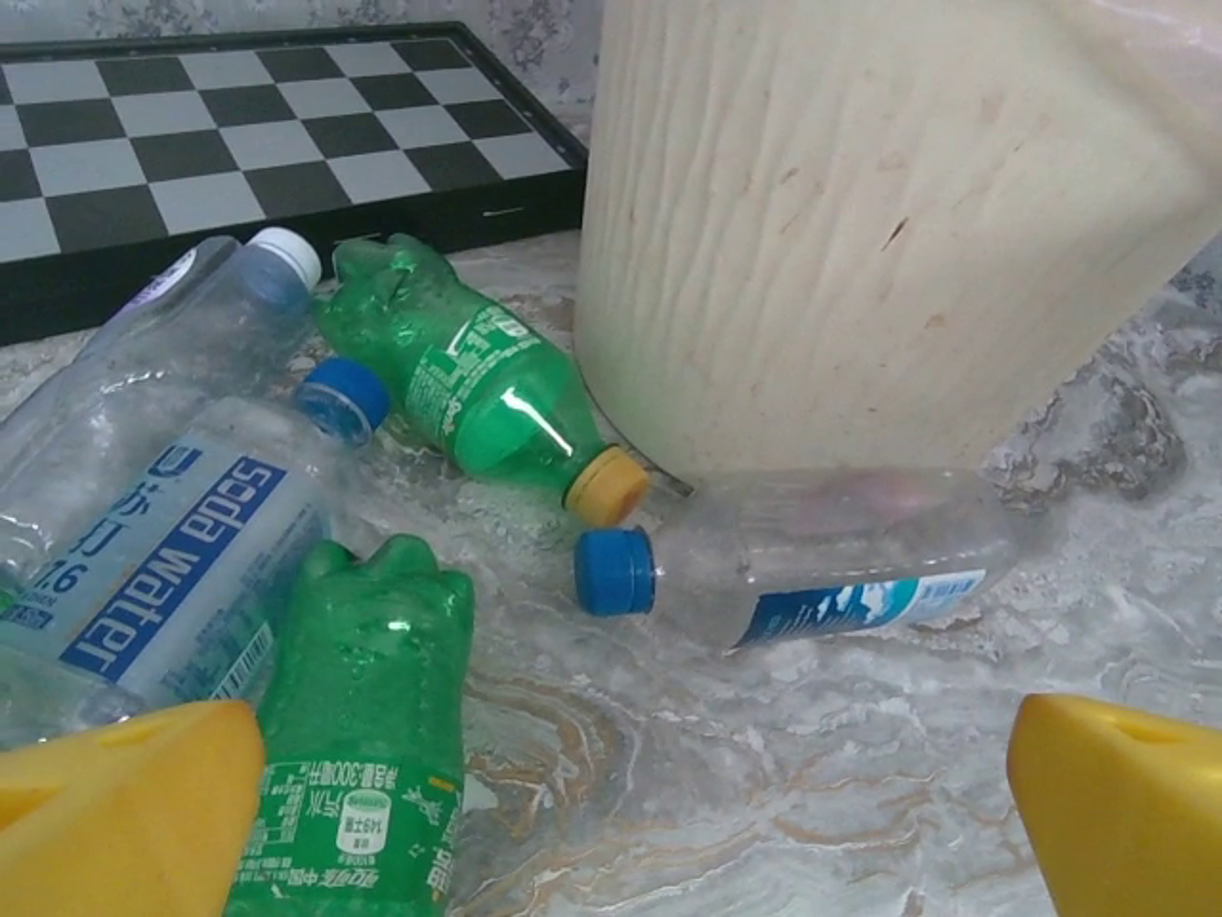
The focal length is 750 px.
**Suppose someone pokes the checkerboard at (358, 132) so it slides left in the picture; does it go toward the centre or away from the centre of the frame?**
away from the centre

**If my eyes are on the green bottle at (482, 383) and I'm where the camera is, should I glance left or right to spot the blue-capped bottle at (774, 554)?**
right

